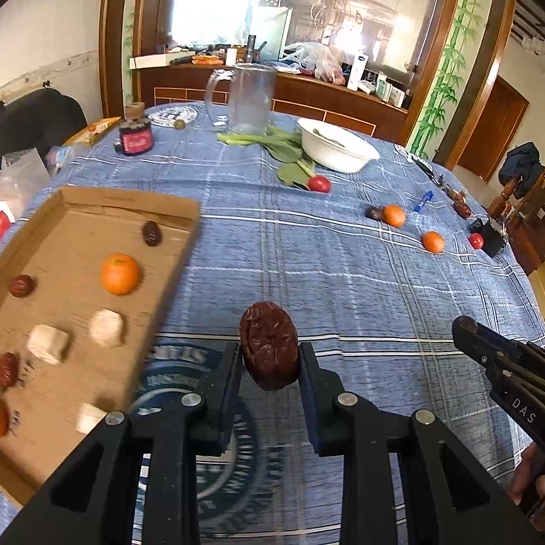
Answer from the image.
Would the dark brown wrinkled date at (269,339) make it through a 4.7 centimetres-wide passage? Answer yes or no.
Yes.

Let me know the depth of the cardboard tray at (62,247).
Approximately 21.8 centimetres.

What size is the dark brown wrinkled date at (269,339) along its longest edge?
Approximately 4.2 centimetres.

I need to know which is nearer the camera, the orange at (120,273) or the dark round fruit at (150,229).
The orange.

